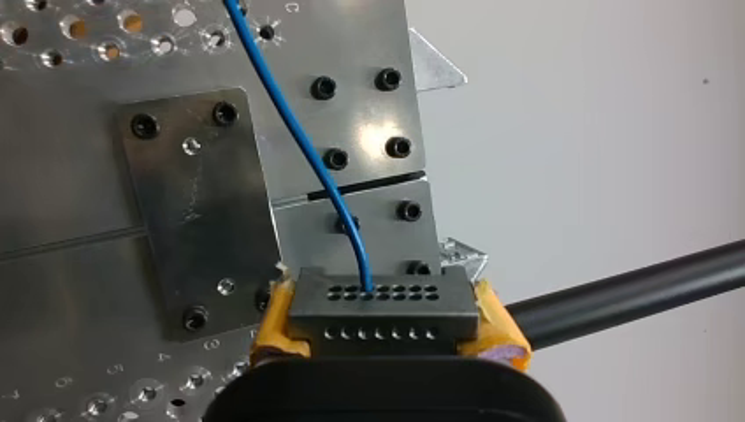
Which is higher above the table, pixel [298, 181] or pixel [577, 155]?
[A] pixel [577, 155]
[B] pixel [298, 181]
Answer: [B] pixel [298, 181]
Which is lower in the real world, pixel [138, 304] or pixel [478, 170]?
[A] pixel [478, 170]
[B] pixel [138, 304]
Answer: [A] pixel [478, 170]
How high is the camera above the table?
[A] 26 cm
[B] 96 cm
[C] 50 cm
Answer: [A] 26 cm
